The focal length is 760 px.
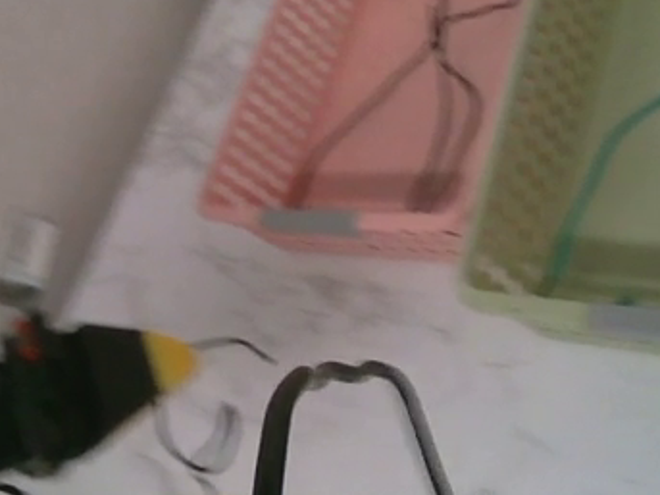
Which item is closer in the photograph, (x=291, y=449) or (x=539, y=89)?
(x=539, y=89)

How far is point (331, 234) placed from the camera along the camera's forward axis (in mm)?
438

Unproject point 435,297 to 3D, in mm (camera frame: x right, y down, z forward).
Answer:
(63, 30, 472)

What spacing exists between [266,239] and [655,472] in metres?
0.30

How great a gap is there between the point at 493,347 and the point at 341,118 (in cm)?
23.2

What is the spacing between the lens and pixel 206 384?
0.56 meters

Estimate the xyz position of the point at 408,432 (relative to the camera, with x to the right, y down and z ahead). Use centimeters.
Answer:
(4.4, 10.6, 44.3)

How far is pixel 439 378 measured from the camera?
44.7 centimetres

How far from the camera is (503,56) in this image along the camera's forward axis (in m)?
0.52

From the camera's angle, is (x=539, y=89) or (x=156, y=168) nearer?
(x=539, y=89)

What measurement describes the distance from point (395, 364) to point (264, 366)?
4.18 inches

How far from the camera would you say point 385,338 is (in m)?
0.48

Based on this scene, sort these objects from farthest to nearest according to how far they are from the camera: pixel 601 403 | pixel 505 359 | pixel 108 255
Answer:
pixel 108 255 → pixel 505 359 → pixel 601 403

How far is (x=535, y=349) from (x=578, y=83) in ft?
0.50

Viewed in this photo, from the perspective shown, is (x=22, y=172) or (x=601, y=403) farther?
(x=22, y=172)

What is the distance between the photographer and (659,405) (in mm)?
373

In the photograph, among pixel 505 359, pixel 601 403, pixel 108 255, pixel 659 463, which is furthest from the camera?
pixel 108 255

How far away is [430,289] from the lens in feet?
1.57

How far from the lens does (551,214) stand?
1.376 feet

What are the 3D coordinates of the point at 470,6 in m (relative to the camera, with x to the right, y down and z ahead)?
(0.099, -0.172, 0.556)

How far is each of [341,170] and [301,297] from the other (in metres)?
0.10

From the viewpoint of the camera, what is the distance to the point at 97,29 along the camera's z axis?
77.3 cm

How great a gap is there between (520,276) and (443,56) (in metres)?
0.21
